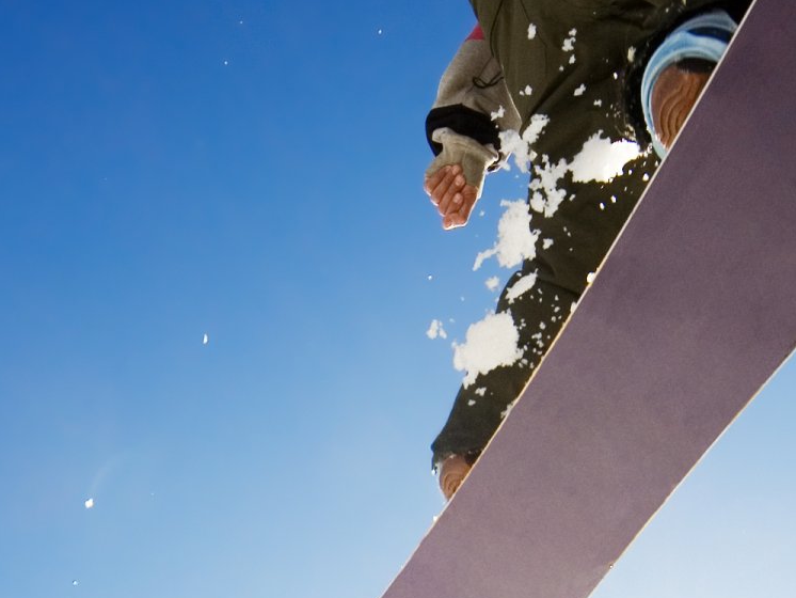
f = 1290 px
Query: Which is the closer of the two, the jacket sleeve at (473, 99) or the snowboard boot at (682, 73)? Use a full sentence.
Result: Between the snowboard boot at (682, 73) and the jacket sleeve at (473, 99), the nearer to the camera turns out to be the snowboard boot.
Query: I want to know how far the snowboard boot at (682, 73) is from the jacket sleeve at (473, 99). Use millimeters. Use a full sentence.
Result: The 3D distance between the snowboard boot at (682, 73) and the jacket sleeve at (473, 99) comes to 570 millimeters.
